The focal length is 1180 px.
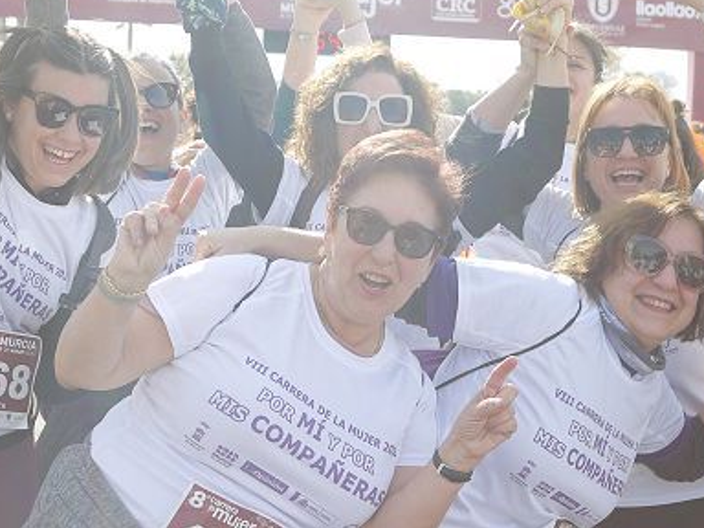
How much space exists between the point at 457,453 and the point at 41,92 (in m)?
1.19

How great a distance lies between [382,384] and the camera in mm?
2333

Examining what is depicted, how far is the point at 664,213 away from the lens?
267cm

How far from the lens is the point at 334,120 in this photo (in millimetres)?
3234

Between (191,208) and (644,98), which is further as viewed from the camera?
(644,98)

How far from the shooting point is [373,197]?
7.64ft

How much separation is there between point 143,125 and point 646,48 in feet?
59.7

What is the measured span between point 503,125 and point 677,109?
0.52 metres

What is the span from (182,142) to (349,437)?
7.88 feet

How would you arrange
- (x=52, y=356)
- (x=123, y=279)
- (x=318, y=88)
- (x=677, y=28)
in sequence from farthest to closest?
1. (x=677, y=28)
2. (x=318, y=88)
3. (x=52, y=356)
4. (x=123, y=279)

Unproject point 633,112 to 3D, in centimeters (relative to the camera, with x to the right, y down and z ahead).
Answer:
(76, -41, 318)

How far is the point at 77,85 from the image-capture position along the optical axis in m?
2.61

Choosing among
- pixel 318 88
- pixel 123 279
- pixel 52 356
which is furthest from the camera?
pixel 318 88

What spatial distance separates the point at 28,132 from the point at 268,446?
92 centimetres

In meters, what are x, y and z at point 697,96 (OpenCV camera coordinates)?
(6.16, -2.99, 21.01)

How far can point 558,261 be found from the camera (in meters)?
2.88

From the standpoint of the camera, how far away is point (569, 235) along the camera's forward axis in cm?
360

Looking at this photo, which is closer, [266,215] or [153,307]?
[153,307]

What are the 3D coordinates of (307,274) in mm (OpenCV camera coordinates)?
(-91, 21, 2416)

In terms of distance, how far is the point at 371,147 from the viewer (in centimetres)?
239

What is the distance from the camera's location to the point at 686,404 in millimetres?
2864

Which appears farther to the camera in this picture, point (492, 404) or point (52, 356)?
point (52, 356)

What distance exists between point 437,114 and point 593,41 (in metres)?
0.73
